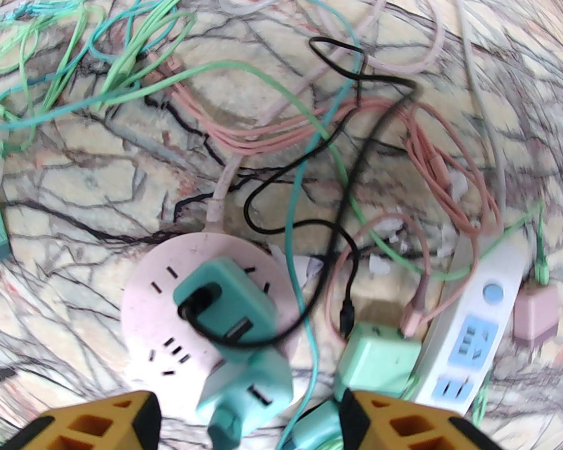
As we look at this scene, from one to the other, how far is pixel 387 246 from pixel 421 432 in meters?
0.144

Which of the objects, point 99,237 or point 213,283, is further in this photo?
point 99,237

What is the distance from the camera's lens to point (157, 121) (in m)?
0.201

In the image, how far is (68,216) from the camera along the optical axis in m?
0.196

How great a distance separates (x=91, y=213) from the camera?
7.74 inches

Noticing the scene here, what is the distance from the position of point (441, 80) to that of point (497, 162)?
0.246 ft

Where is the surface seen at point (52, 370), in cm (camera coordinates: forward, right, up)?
(18.8, -17.4, -11.5)

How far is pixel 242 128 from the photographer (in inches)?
7.97

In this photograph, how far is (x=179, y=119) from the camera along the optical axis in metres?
0.202

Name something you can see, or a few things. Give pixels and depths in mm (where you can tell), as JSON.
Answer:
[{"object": "pink adapter", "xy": [536, 316]}, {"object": "white power strip", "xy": [481, 324], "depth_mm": 171}, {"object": "teal plug", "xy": [225, 294], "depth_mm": 140}, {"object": "black cable", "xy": [344, 204]}, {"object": "mint adapter", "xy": [378, 363], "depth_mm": 168}, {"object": "pink round socket", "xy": [151, 309], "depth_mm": 167}]

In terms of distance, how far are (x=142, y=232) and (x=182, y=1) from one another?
7.21 inches

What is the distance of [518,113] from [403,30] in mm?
123

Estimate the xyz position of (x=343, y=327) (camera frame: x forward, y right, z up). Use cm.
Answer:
(19.1, 3.8, -6.1)

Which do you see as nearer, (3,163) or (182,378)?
(182,378)

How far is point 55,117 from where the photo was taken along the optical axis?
0.199 meters

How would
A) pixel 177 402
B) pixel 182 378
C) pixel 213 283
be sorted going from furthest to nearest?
pixel 177 402, pixel 182 378, pixel 213 283

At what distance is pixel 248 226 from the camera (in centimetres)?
19.9

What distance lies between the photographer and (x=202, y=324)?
0.448ft
